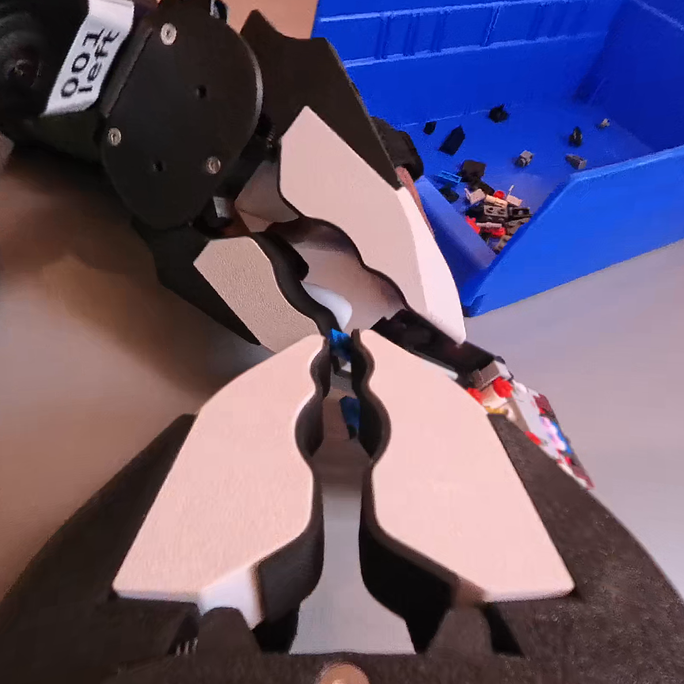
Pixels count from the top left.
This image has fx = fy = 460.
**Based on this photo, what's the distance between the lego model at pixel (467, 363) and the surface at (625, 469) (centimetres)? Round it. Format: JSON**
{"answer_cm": 11}

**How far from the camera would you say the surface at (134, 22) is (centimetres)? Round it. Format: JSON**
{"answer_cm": 16}

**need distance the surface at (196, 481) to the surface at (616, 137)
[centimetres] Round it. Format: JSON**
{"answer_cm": 47}

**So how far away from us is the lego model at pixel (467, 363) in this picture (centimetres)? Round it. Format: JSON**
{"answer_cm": 19}

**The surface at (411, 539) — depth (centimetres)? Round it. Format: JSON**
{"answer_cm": 7}

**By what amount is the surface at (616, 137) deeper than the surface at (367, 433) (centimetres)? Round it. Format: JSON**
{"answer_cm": 31}

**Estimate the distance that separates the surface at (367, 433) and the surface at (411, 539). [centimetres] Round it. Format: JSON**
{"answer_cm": 4}

